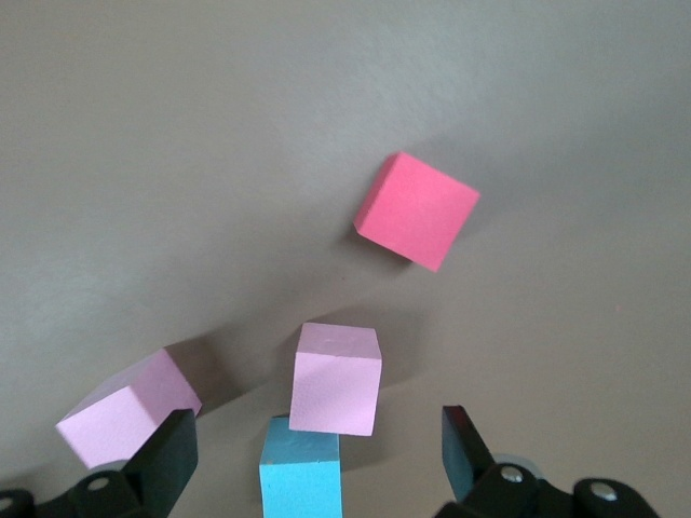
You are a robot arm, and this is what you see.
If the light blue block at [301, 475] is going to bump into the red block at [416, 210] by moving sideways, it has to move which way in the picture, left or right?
right
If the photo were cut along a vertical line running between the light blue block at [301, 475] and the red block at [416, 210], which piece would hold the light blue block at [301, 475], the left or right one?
left
